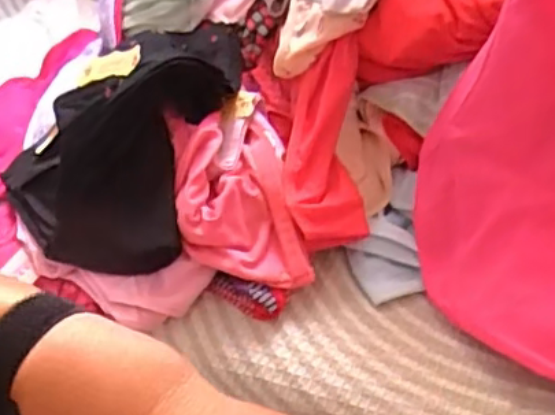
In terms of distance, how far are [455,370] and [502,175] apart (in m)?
0.146

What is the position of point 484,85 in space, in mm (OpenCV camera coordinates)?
(148, -87, 558)

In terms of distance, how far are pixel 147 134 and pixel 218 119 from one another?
2.46 inches

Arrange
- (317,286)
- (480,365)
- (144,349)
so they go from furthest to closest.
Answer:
(317,286)
(480,365)
(144,349)

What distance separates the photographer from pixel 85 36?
0.822m

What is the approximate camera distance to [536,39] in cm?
53.5

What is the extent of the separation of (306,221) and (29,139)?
307mm

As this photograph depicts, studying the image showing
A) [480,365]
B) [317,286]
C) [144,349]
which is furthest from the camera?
[317,286]

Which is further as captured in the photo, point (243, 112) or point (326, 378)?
point (243, 112)

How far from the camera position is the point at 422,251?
0.607 m

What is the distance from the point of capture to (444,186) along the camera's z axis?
1.949 feet

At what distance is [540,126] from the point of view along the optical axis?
1.794 ft

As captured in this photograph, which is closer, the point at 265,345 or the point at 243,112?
the point at 265,345

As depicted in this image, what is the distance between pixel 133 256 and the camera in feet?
2.022

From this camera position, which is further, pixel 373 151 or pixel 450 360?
pixel 373 151

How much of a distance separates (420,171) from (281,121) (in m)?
0.144

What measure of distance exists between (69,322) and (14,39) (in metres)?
0.688

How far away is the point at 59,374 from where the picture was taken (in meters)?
0.311

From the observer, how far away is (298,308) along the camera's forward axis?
60.9cm

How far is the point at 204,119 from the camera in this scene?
0.637 m

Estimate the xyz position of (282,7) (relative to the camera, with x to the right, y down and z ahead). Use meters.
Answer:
(0.004, -0.181, 0.700)

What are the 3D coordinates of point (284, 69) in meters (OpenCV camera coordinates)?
(0.005, -0.117, 0.652)

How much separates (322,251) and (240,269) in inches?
3.20
